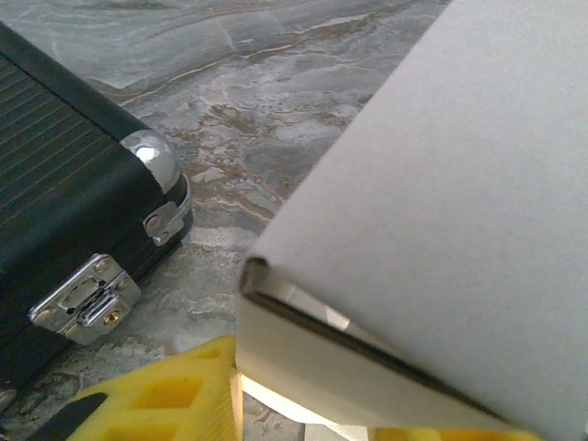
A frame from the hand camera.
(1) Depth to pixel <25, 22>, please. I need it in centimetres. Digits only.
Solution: 23.2
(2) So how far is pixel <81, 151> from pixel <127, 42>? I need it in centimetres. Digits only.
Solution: 16.2
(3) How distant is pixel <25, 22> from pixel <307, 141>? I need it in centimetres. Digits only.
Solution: 20.2
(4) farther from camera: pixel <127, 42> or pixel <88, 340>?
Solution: pixel <127, 42>
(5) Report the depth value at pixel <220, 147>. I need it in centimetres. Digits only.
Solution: 19.9
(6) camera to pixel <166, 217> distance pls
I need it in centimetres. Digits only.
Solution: 12.9
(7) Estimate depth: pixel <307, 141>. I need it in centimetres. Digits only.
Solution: 20.7
